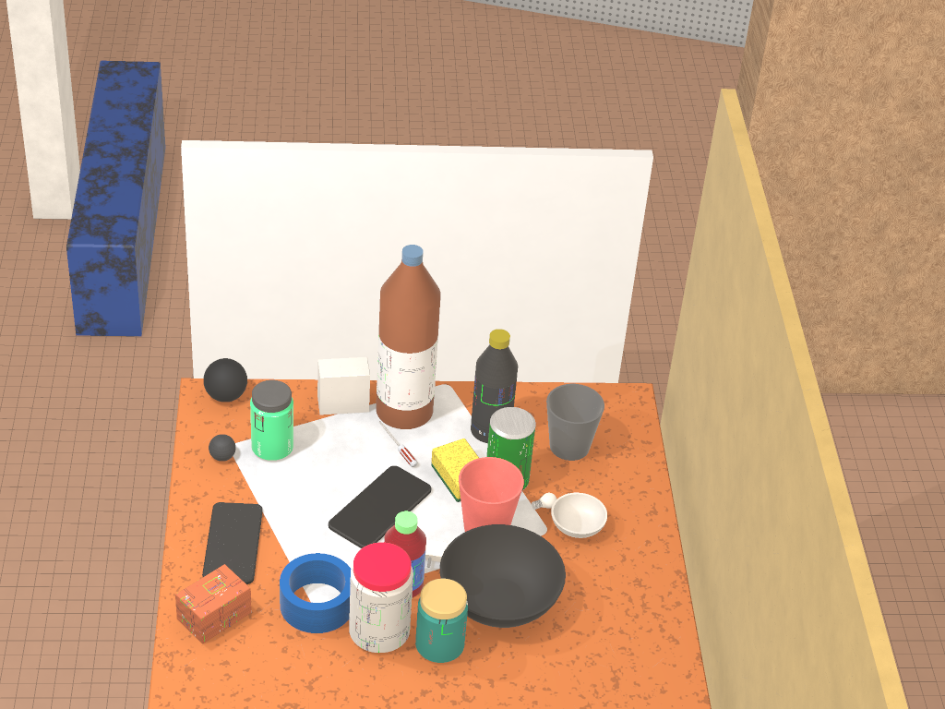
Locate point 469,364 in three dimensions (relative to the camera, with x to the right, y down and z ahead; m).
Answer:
(-0.006, 0.017, 3.244)

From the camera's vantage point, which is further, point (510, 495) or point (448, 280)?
point (448, 280)

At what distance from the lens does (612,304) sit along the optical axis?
3.167 m

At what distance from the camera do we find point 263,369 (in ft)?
10.593

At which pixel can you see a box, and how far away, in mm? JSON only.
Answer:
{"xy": [343, 385], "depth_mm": 2749}

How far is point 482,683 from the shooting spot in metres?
2.423

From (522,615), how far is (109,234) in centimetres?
157.0

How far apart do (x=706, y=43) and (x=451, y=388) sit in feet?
7.497

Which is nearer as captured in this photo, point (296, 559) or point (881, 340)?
point (296, 559)

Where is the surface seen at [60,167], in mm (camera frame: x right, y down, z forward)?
(-909, -412, 4031)

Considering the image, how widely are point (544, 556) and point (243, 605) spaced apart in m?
0.421

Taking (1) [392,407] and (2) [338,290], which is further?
(2) [338,290]

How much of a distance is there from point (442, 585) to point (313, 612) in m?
0.180

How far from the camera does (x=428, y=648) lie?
2.424m

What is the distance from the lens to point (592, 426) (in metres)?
2.691

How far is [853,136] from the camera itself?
3406 millimetres

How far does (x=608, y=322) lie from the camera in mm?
3195

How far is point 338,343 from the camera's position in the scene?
319.7 cm
